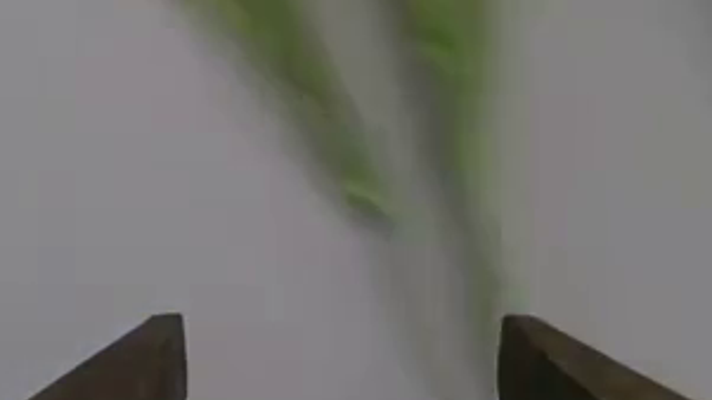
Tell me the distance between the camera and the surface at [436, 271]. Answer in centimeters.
18.9 centimeters

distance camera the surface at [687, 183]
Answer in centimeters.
20.8 centimeters

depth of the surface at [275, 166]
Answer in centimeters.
18.6 centimeters

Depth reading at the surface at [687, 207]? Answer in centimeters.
20.7 centimeters

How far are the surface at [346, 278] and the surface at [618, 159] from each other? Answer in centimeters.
7.8 centimeters

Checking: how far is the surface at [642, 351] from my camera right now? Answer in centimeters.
19.6 centimeters

